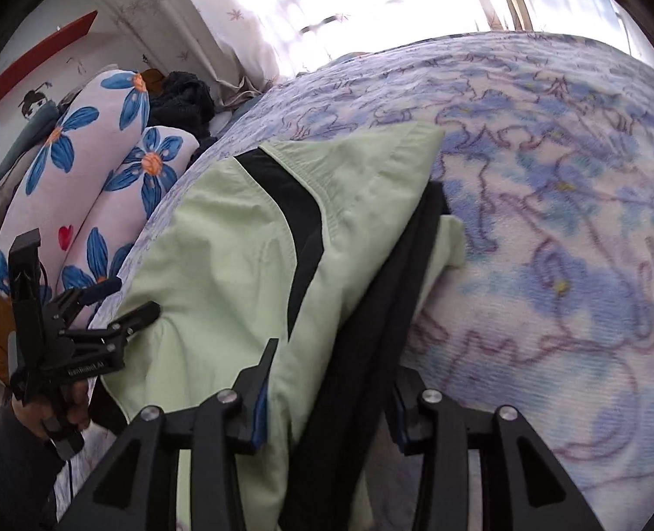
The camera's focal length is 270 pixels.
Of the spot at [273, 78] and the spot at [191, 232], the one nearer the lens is the spot at [191, 232].
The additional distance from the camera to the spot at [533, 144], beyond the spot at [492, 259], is 2.3 centimetres.
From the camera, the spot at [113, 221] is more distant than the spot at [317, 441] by 36.7 centimetres.
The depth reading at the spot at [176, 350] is 16.5 centimetres.
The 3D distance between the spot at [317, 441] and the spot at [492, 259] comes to 12.4 centimetres.
